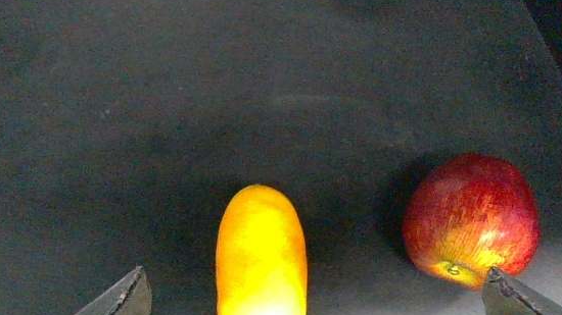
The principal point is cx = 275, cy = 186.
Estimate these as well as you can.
State the position of the red apple relative to the fingertips of the gripper as x, y, z values in cm, with the camera axes being x right, y down, z forward.
(10.0, -0.5, 12.2)

what's the x/y/z offset of the mango from the fingertips in cm? camera axes: x right, y down, z forward
(-1.5, 3.0, 12.0)

